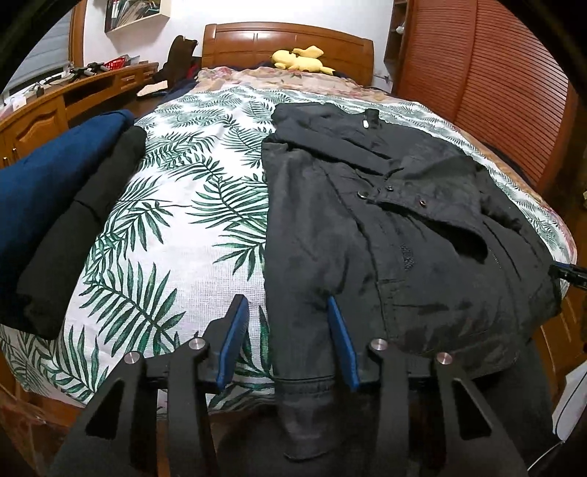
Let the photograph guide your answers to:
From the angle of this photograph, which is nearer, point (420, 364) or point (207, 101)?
point (420, 364)

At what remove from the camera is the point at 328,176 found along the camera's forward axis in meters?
0.237

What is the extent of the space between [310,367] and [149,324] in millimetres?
90

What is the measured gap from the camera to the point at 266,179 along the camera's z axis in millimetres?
227

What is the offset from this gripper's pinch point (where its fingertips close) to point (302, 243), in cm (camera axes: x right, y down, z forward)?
(0.9, -3.7, 1.2)

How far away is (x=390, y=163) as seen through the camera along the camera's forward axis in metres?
0.298

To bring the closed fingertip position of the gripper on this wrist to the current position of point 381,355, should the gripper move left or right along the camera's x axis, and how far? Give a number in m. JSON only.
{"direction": "right", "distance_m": 0.033}

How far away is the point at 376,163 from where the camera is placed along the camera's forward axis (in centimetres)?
29.0

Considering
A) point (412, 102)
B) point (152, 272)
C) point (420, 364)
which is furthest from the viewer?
point (412, 102)

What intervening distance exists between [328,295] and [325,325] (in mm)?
16

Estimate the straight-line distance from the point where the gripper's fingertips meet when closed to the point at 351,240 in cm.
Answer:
6.1

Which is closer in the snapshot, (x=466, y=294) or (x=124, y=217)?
(x=466, y=294)

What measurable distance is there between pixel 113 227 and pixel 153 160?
5.87 inches

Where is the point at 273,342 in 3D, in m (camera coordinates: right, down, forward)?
(-0.008, 0.047, 0.104)

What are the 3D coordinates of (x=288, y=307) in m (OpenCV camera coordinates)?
(-0.001, 0.031, 0.114)

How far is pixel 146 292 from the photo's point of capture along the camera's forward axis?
0.115m

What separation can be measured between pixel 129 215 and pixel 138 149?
14.9cm

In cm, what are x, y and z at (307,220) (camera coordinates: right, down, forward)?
(1.3, -2.0, 16.4)

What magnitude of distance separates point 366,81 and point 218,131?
173.0 cm

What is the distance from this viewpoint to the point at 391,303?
12.1 cm

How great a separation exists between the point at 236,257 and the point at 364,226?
95 millimetres

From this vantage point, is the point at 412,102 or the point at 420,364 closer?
the point at 420,364

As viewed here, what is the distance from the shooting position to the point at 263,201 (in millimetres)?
196

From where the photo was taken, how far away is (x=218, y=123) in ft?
1.189

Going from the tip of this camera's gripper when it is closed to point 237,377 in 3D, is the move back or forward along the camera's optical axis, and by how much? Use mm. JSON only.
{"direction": "back", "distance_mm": 27}

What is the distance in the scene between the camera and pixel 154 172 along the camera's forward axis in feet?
0.751

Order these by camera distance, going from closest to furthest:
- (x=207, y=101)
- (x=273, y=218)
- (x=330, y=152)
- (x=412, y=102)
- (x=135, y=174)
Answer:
(x=273, y=218)
(x=135, y=174)
(x=330, y=152)
(x=207, y=101)
(x=412, y=102)
